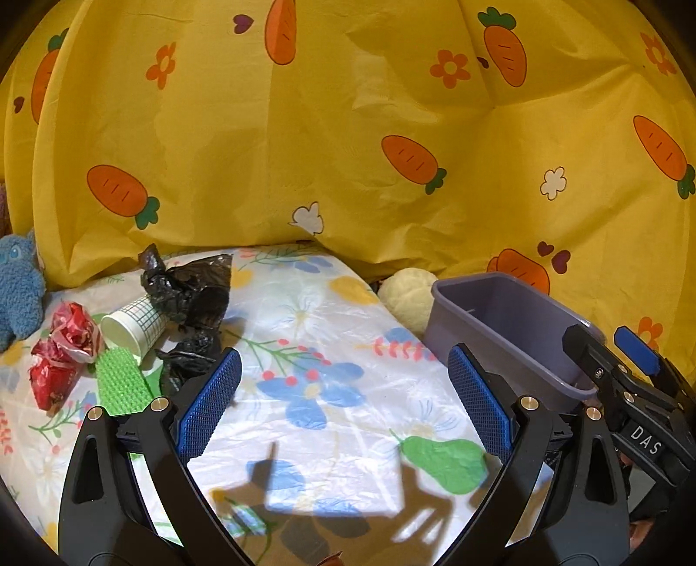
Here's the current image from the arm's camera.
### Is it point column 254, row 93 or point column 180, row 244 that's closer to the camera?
point column 254, row 93

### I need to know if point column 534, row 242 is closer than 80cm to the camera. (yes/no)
yes

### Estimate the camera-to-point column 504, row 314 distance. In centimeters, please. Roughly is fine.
about 42cm

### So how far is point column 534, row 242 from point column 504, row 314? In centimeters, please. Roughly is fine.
about 16cm

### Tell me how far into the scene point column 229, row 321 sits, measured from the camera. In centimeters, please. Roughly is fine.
about 31cm

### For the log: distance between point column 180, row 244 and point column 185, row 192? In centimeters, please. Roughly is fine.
about 10cm

